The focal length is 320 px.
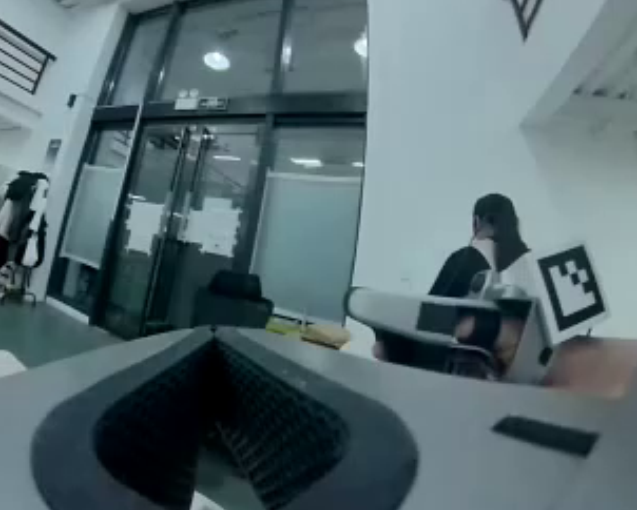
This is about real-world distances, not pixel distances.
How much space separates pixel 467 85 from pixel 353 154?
1.188m

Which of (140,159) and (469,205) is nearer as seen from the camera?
(469,205)

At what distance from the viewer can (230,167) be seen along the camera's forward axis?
122.81 inches

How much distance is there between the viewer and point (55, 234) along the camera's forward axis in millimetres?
3292

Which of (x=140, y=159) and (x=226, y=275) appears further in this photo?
(x=140, y=159)

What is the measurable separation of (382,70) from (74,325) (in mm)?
4227

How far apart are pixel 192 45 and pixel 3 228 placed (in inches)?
139.84

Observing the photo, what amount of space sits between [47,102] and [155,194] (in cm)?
274.1

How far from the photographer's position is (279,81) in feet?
10.122

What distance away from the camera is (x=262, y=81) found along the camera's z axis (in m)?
3.183

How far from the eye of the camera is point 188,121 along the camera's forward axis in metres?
3.203

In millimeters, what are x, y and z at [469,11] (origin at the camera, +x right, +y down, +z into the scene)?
(1624, -2166, 2551)

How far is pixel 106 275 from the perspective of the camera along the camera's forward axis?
318.9cm

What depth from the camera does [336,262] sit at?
2.977 metres

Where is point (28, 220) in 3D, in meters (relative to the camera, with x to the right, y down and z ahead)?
(-3.335, -0.237, 2.727)

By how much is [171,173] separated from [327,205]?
69.40 inches

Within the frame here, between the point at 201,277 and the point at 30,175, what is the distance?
8.803ft

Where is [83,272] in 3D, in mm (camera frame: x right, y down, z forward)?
(-3001, 386, 3480)

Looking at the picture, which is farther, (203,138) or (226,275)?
(203,138)

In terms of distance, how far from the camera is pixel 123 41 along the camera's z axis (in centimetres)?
352.8

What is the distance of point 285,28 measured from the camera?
3.116m
